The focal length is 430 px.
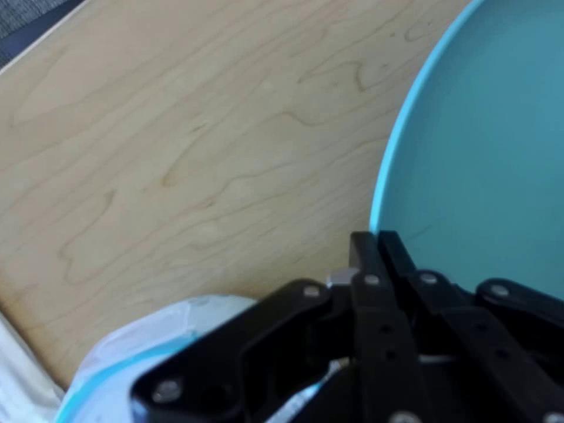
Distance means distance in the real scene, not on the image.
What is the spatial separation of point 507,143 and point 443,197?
36 mm

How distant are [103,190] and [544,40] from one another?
0.766 ft

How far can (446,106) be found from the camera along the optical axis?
0.558 feet

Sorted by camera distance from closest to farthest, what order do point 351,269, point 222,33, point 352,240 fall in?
point 351,269
point 352,240
point 222,33

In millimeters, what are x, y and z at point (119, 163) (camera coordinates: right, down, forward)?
(-94, -28, 252)

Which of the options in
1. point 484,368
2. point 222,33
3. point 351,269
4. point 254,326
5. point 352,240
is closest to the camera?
point 484,368

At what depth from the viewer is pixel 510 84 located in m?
0.172

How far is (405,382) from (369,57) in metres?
0.203

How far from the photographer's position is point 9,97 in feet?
0.777

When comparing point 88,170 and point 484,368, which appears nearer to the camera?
point 484,368

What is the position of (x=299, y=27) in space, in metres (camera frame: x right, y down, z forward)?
(0.009, -0.100, 0.233)

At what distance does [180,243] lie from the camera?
27.1cm

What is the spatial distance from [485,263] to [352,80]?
123mm

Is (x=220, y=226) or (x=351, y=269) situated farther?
(x=220, y=226)

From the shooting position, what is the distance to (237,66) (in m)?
0.238

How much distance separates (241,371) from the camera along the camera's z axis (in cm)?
9.3

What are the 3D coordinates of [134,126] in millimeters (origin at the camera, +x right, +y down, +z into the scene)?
(-83, -48, 246)

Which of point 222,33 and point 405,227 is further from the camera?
point 222,33

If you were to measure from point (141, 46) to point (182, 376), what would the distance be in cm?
19.6

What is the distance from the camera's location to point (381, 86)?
0.808 ft

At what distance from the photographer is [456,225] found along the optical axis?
18.3 centimetres

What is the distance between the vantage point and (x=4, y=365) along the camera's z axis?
28.4cm
